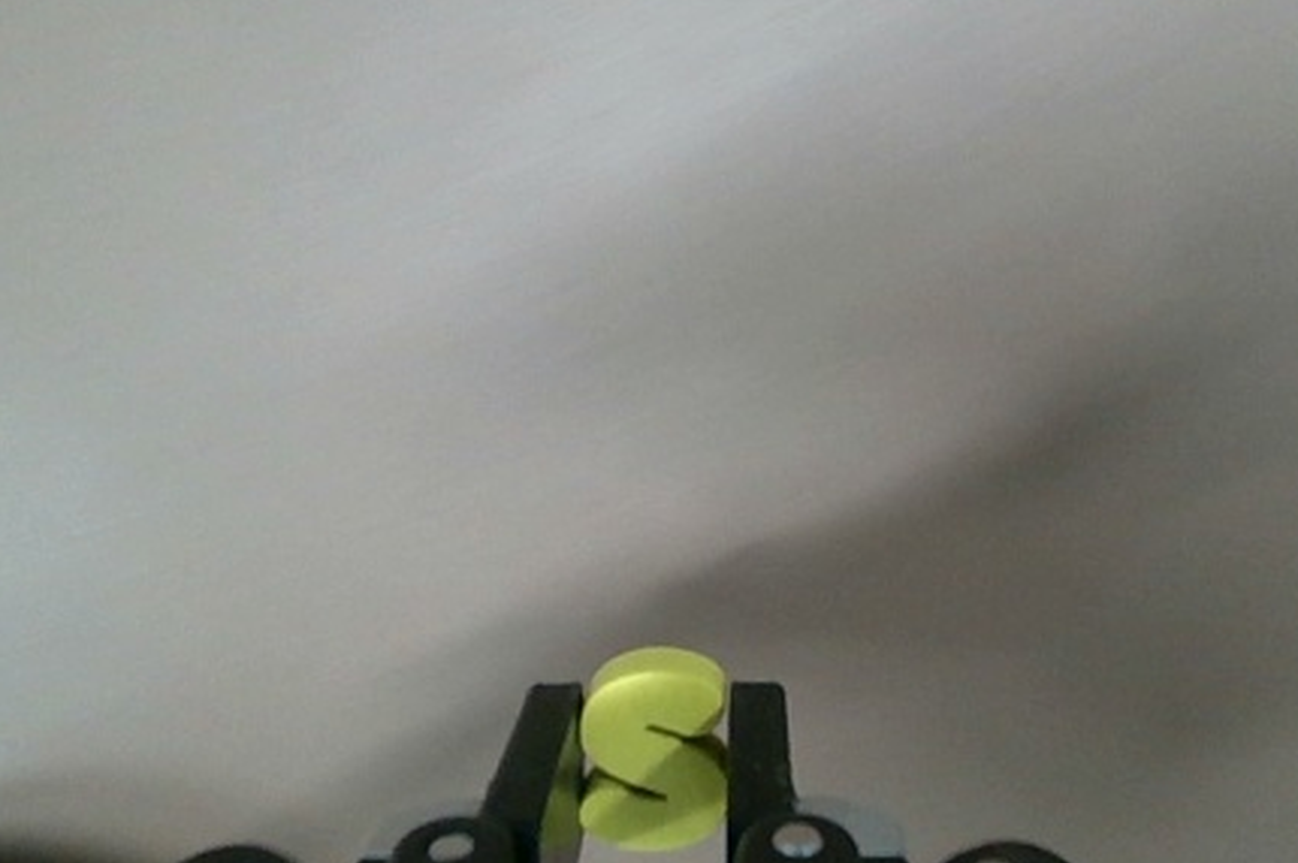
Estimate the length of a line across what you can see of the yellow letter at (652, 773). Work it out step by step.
Physical span ≈ 2.6 cm
Edges: (650, 852), (656, 647)
Apparent span = sqrt((656 - 650)^2 + (852 - 647)^2) = 205 px
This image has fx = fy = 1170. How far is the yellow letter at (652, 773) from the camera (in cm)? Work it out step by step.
Distance = focal length * physical span / apparent span = 1170 * 2.6 / 205 = 14.8 cm
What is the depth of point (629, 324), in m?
0.210
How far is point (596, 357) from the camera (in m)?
0.211
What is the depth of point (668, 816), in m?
0.149
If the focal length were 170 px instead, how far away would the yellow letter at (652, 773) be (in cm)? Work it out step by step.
Distance = focal length * physical span / apparent span = 170 * 2.6 / 205 = 2.2 cm
